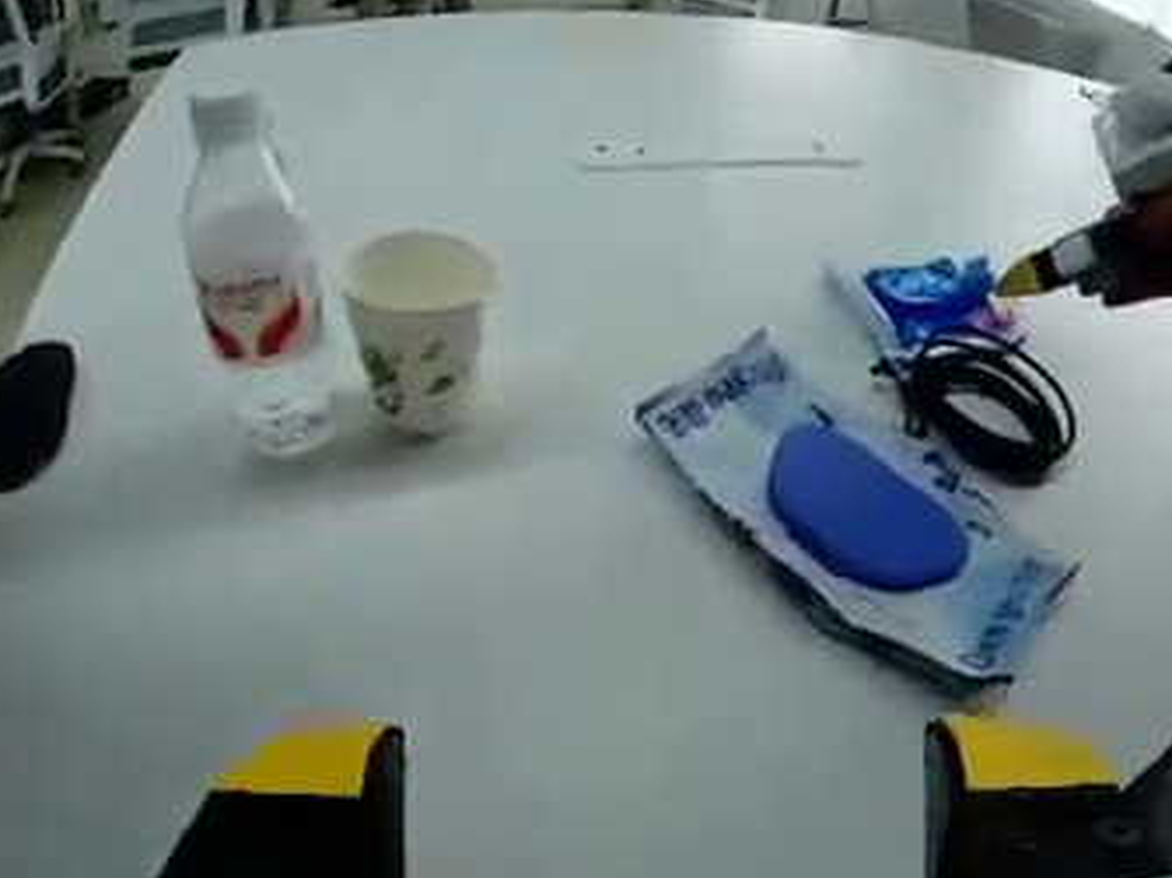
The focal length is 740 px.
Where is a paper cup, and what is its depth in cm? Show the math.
Position in the image: (421, 285)
Edges: (390, 423), (430, 231)
Apparent span = √((430 - 390)² + (423 - 231)²) = 196 px
Physical span ≈ 9.3 cm
Distance = focal length · physical span / apparent span = 740 · 9.3 / 196 = 35.1 cm
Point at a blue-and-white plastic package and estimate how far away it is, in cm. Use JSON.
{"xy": [725, 418], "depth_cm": 37.4}
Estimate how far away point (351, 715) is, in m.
0.242
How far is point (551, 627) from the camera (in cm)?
28.6
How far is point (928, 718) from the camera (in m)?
0.274
